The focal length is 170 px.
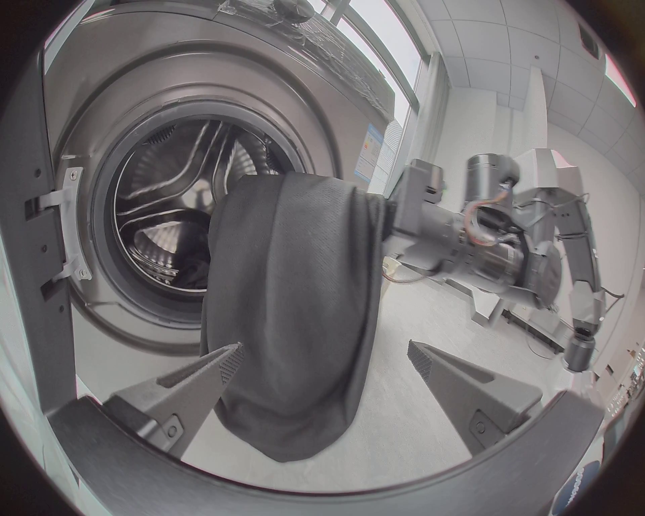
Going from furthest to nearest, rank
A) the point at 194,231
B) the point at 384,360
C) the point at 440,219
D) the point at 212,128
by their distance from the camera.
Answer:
the point at 384,360, the point at 194,231, the point at 212,128, the point at 440,219

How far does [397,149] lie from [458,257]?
219.3 centimetres

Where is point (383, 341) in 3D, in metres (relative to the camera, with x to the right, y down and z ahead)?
(0.303, 0.413, 0.791)

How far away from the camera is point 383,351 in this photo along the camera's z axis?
722mm

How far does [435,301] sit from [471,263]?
172.9cm

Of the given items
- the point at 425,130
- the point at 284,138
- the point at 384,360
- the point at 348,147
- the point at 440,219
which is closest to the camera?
the point at 440,219

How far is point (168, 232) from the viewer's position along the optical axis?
376 millimetres

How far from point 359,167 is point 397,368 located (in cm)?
76.7

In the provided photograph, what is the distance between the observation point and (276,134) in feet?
0.65

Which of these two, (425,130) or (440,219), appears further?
(425,130)

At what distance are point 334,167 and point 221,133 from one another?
0.34 m

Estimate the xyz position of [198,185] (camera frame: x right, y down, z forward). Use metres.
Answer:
(-0.317, -0.185, 0.369)

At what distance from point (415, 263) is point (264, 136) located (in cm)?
24.2

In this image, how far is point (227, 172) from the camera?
0.41 metres

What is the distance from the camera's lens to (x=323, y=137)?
247 millimetres

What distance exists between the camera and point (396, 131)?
1588mm

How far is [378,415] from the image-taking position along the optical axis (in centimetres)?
42.3

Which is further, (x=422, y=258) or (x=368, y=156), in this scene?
(x=368, y=156)

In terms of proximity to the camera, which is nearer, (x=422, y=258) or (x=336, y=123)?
(x=422, y=258)

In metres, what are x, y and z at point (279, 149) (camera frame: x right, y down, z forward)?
(-0.062, -0.155, 0.222)

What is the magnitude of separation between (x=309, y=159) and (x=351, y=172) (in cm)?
9.6

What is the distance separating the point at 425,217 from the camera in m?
0.12

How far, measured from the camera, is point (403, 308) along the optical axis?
3.857 ft
